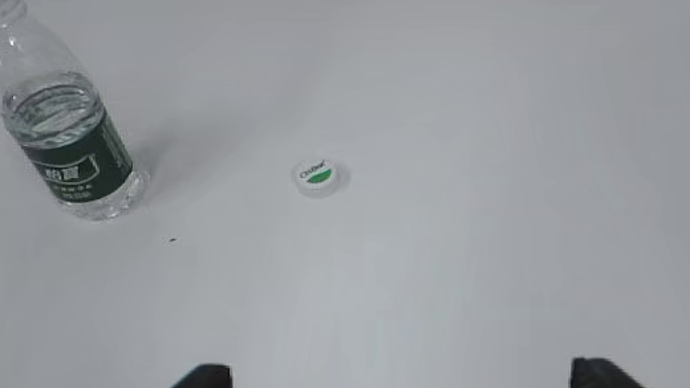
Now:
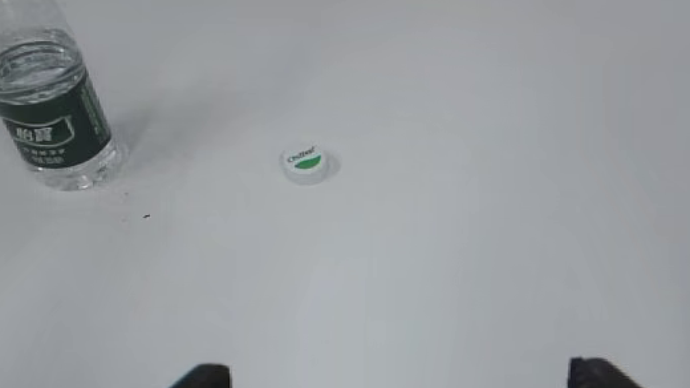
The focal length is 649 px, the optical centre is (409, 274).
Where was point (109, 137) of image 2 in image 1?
[131, 168]
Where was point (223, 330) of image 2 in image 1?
[251, 345]
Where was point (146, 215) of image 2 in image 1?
[172, 239]
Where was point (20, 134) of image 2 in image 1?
[49, 174]
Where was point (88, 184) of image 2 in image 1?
[115, 212]
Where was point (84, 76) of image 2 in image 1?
[103, 115]
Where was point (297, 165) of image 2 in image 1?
[309, 180]
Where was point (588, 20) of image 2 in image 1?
[585, 7]
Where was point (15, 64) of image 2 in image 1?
[38, 108]
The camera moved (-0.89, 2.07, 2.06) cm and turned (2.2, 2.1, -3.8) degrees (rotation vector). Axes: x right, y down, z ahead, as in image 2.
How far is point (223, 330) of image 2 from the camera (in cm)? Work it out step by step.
Same point in image 1: (251, 345)
Lens distortion: small
With the camera's turn undone = (251, 345) rotated by (-2.2, -2.1, 3.8) degrees = (219, 360)
Parallax in y = 360 − 330 = 30 px
Pixels from centre = 360 − 274 = 86 px
Depth = (focal length × move down − pixels from centre × move ahead) / parallax = (649 × 2.07 − 86 × 2.06) / 30 = (1343.43 − 177.16) / 30 = 1166.27 / 30 = 38.9 cm
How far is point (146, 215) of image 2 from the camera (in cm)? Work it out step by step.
Same point in image 1: (172, 239)
Lens distortion: small
With the camera's turn undone = (172, 239) rotated by (-2.2, -2.1, 3.8) degrees = (147, 247)
Parallax in y = 247 − 215 = 32 px
Pixels from centre = 247 − 274 = -27 px
Depth = (focal length × move down − pixels from centre × move ahead) / parallax = (649 × 2.07 − (-27) × 2.06) / 32 = (1343.43 − (-55.62)) / 32 = 1399.05 / 32 = 43.7 cm
